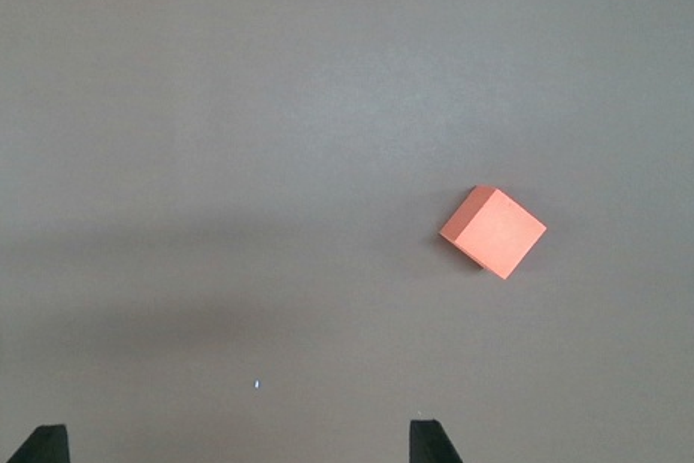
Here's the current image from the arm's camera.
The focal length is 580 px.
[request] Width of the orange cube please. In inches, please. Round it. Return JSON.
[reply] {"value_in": 3}
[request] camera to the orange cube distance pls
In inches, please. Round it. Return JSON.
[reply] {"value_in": 21}
